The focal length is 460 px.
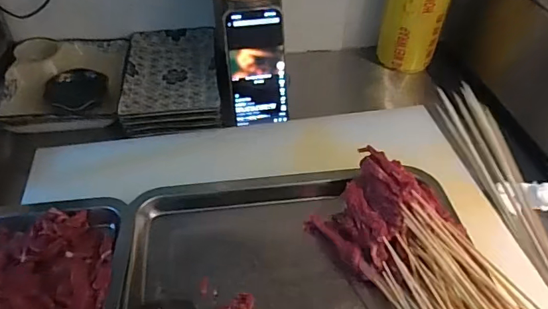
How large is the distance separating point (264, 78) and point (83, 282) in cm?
34.0

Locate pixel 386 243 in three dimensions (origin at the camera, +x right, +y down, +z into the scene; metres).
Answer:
(0.106, 0.084, 0.438)

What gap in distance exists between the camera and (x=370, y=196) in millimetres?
472

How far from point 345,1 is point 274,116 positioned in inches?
9.96

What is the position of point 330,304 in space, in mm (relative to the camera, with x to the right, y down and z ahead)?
(54, 143, 441)

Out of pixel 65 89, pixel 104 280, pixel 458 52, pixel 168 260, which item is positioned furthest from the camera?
pixel 458 52

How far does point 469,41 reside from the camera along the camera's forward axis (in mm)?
754

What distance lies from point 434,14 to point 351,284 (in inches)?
16.76

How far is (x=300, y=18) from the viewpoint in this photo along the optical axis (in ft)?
2.532

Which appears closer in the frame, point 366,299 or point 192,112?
point 366,299

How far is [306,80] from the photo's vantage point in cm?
81.9

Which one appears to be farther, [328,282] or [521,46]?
[521,46]

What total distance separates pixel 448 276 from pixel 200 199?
276 millimetres

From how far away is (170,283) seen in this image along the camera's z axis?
18.01 inches

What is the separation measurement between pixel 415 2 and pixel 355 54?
210 mm

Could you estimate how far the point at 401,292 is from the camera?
41.9 cm

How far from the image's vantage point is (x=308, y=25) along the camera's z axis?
30.57 inches

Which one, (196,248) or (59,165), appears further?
(59,165)

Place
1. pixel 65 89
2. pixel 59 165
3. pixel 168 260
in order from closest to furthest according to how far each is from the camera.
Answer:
pixel 168 260 → pixel 59 165 → pixel 65 89

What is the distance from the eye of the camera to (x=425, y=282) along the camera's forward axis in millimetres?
412

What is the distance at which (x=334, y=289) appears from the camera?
1.485 ft

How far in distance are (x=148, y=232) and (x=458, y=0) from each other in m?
0.617

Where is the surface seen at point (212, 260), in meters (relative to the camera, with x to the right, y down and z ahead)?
(-0.065, 0.111, 0.481)
